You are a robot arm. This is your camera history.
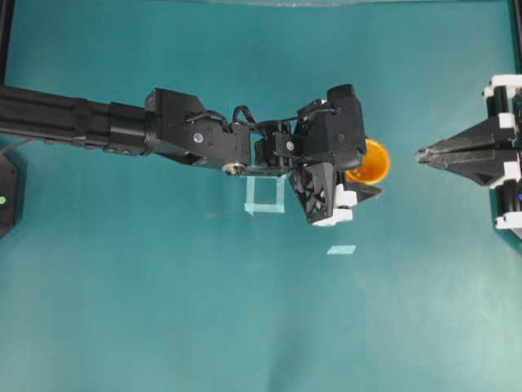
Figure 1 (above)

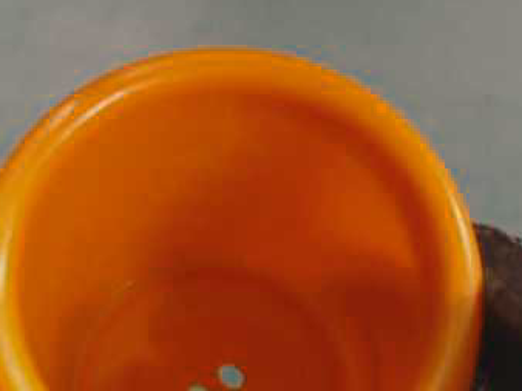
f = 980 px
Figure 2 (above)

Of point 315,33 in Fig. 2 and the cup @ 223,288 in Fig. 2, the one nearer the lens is the cup @ 223,288 in Fig. 2.
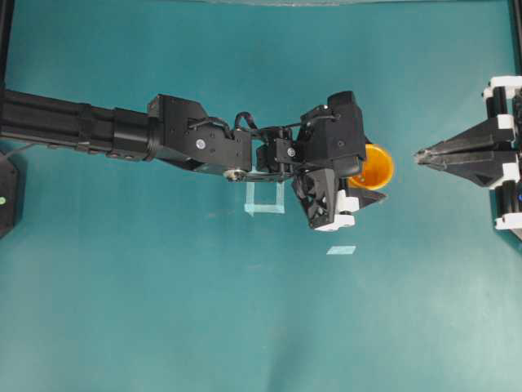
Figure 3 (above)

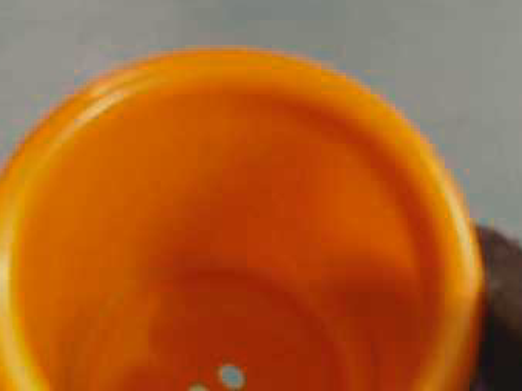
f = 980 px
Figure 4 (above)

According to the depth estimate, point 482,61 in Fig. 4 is 31.3cm from the camera.
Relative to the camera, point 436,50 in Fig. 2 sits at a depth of 31.1cm.
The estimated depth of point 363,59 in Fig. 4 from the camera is 31.0cm.
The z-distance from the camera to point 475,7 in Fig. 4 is 32.3cm.
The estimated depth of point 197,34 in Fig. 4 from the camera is 30.8cm.
